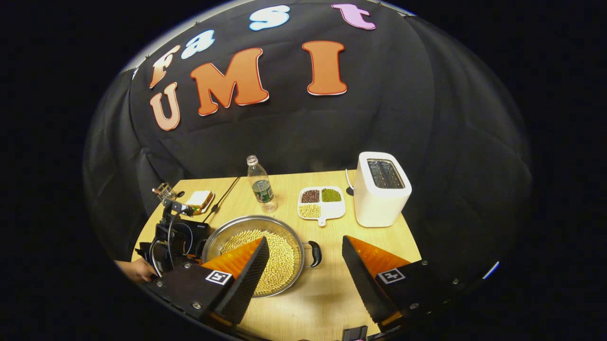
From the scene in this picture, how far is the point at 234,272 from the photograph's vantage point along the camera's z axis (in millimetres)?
77

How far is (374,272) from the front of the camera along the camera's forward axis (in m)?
0.073

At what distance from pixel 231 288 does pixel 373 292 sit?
0.248ft

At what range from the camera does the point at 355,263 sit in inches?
3.91

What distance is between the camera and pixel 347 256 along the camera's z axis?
0.399 ft

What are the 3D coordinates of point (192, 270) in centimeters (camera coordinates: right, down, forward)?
(-6.5, 5.8, 6.1)

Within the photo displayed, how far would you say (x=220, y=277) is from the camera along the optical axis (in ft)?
0.205

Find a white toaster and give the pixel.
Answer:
(381, 188)

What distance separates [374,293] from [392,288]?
1.1cm

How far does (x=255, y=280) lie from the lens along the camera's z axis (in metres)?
0.091

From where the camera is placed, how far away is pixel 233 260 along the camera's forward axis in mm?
91

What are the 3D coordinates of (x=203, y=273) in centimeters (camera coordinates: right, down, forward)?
(-5.7, 5.8, 6.2)

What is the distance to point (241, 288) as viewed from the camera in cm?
6.5

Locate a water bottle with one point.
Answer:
[260,184]
